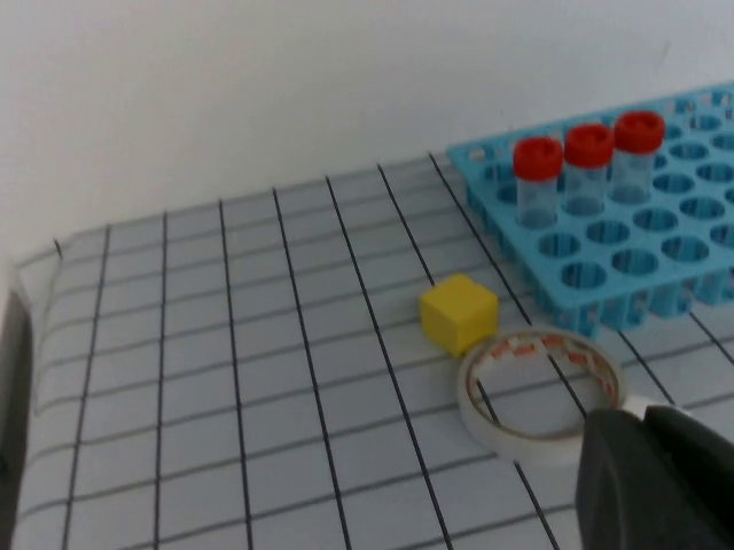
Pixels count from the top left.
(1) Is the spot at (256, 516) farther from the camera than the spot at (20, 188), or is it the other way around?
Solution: The more distant is the spot at (20, 188).
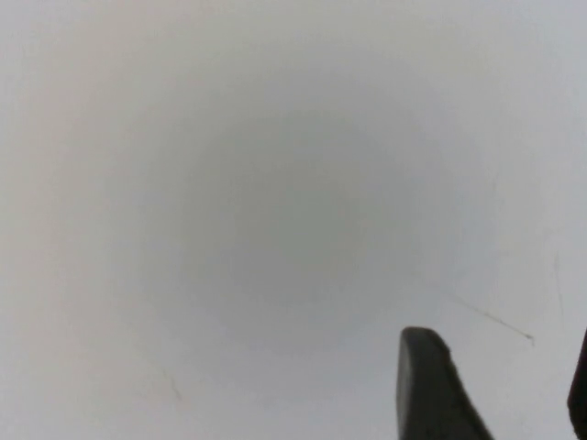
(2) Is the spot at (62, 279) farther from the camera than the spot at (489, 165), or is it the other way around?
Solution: The more distant is the spot at (489, 165).
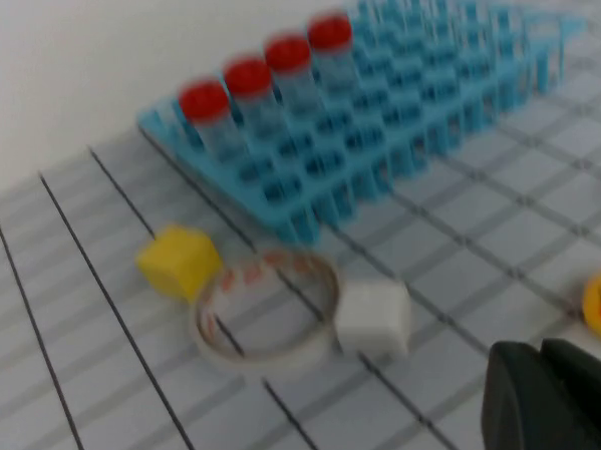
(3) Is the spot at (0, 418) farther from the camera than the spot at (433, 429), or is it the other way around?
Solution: The more distant is the spot at (0, 418).
